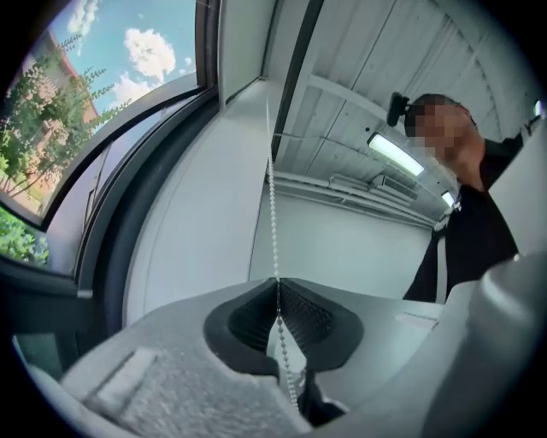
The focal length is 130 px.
Along the viewing direction, how far away is pixel x=318, y=202? (Unit: meters) Answer in JSON.
=> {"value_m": 2.18}
Depth of pixel x=309, y=218 from the viewer? (Unit: meters) Answer in JSON.
=> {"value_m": 2.04}
Now determine: pixel x=219, y=226 or pixel x=308, y=225, which is farther from the camera? Answer in JSON.
=> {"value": "pixel x=308, y=225"}
